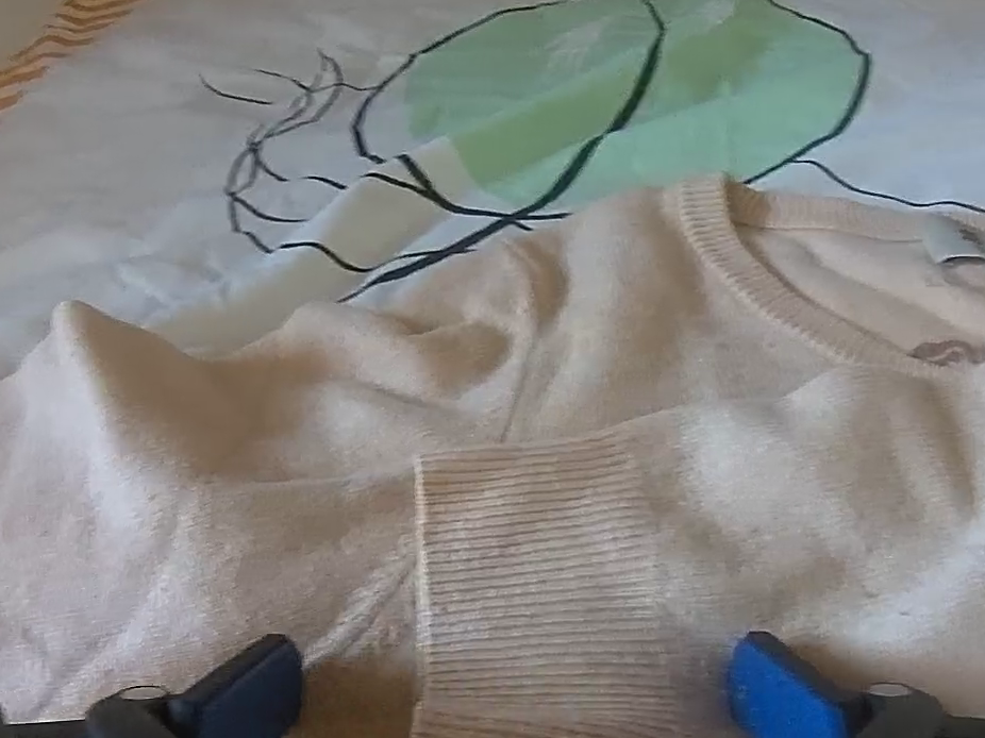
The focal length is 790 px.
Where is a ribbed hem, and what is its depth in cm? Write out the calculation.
Pixel: (541, 648)
Edges: (418, 613), (663, 620)
Span in the image = √((663 − 418)² + (620 − 613)²) = 245 px
True span ≈ 4.3 cm
Distance = focal length × true span ÷ span in the image = 790 × 4.3 ÷ 245 = 13.9 cm
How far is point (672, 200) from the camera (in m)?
0.22
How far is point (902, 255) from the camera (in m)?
0.20
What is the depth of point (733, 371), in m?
0.17
